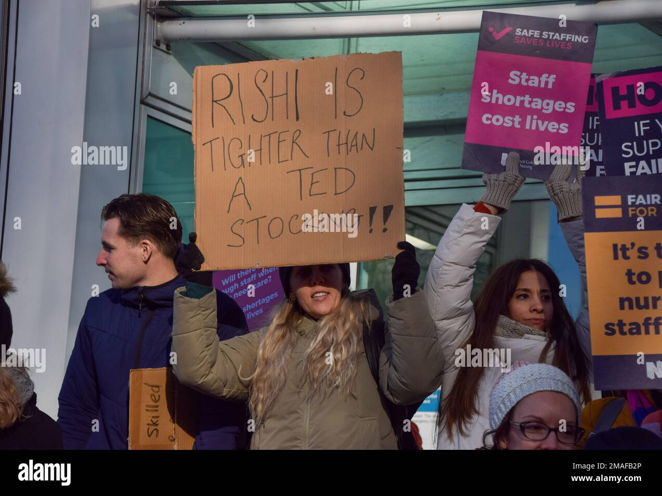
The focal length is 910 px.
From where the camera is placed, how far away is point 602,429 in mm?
2982

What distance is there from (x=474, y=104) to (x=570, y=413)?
4.53ft

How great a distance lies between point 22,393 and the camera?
10.7 feet

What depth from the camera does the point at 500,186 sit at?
338cm

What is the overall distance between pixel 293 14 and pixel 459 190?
2211 millimetres

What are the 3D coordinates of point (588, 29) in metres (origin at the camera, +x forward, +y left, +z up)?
(3.65, -1.03, 0.87)

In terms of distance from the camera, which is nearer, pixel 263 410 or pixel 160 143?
pixel 263 410

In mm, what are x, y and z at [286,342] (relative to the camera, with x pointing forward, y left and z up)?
(3277, 158, -340)

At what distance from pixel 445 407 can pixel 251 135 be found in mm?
1253

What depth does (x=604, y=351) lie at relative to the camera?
316cm

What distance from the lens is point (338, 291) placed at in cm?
334

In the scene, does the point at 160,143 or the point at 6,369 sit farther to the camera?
the point at 160,143

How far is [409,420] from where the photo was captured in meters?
3.32

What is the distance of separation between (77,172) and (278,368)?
107 inches

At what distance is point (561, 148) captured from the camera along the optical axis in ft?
11.7

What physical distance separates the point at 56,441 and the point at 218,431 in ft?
1.90

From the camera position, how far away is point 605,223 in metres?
3.23

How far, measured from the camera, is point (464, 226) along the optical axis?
331 cm

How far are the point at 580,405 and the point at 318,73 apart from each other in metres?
1.54

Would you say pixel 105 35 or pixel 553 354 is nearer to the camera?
pixel 553 354

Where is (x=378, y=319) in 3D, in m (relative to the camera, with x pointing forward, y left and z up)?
(3.35, -0.17, -0.26)
